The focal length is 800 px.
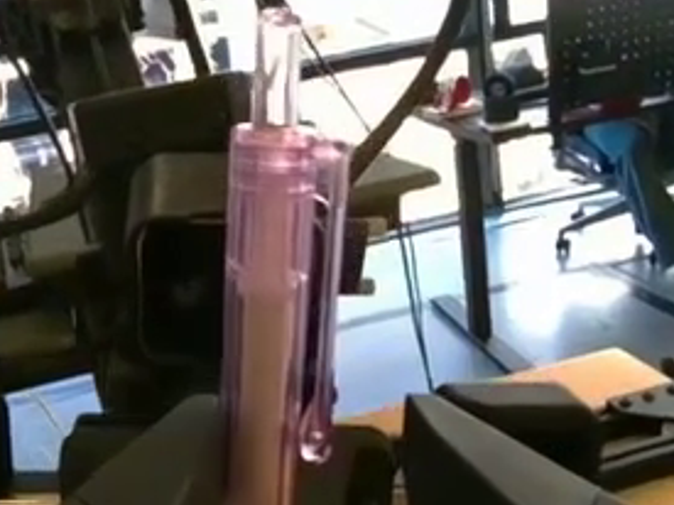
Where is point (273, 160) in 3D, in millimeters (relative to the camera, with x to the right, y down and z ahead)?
(-8, -11, 97)

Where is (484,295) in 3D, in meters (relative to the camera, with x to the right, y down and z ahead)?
(0.496, 0.152, 2.815)

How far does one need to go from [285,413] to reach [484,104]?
2326 mm

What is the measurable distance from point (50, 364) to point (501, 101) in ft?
5.782

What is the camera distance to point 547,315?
288.1cm

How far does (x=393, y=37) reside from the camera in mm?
3513

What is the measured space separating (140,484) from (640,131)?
10.484ft

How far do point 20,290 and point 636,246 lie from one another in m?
2.918

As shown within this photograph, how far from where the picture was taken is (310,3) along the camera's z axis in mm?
3391

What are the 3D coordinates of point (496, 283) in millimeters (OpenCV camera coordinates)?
(611, 125, 3209)

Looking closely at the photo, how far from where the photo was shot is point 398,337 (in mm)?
2898

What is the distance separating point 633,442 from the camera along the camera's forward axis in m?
0.590

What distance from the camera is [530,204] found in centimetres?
380.3

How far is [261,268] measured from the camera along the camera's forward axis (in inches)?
3.85

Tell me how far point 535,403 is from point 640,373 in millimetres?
494

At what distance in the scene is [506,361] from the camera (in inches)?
102.58

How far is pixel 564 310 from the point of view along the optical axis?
2.906 meters

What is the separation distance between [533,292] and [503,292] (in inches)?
4.20
